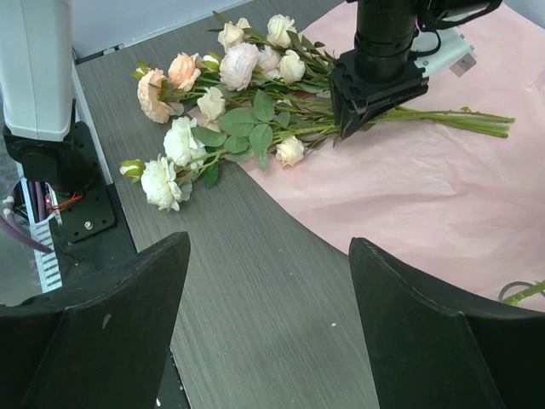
**Is the spot at pixel 387,149 less than 100cm from the camera? Yes or no?**
yes

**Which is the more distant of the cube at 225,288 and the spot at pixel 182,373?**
not in the image

**Say which is nearer to the lens: the spread pink paper at 426,188 or the spot at pixel 489,77.**
the spread pink paper at 426,188

**What's the camera's distance to the flowers at 239,77?**
46.7cm

**How far is the spot at pixel 92,302 from me, looking through this camera?**
7.3cm

